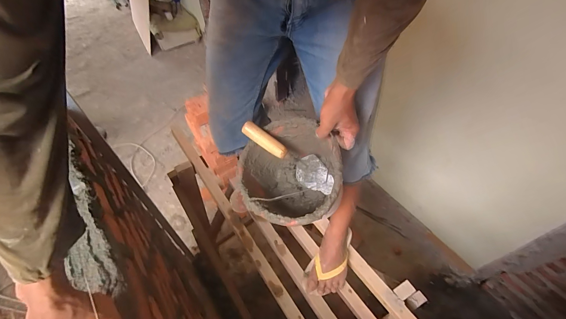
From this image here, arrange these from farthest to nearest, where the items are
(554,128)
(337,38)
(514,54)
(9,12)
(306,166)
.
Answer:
(514,54) → (554,128) → (306,166) → (337,38) → (9,12)

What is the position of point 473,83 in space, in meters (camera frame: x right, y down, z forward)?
(1.078, -0.431, 1.541)

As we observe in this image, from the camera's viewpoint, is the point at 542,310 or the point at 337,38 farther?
the point at 542,310

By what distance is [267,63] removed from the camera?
0.606 meters

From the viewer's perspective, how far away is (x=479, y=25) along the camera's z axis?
146.5cm

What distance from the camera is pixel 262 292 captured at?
185.2 centimetres

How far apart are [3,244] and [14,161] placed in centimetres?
10.3

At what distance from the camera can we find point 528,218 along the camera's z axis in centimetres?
132.7

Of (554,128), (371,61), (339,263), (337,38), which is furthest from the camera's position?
(554,128)

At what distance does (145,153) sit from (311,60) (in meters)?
2.447

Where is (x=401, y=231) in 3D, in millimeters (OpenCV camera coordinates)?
(898, 542, 2057)

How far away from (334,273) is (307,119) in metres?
0.484

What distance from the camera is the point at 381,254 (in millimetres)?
1806

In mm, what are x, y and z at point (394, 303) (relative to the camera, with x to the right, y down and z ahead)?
(322, 414, 783)

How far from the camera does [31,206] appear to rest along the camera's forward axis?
0.316 meters

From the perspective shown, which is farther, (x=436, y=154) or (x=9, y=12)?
(x=436, y=154)

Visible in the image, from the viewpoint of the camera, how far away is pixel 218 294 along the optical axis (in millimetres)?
1833

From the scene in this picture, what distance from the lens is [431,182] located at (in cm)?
178.6

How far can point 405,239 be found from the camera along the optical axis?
6.634 feet

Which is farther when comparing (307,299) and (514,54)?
(514,54)

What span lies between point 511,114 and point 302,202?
4.457 feet

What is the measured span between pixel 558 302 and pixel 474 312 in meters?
0.461

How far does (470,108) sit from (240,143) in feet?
4.885
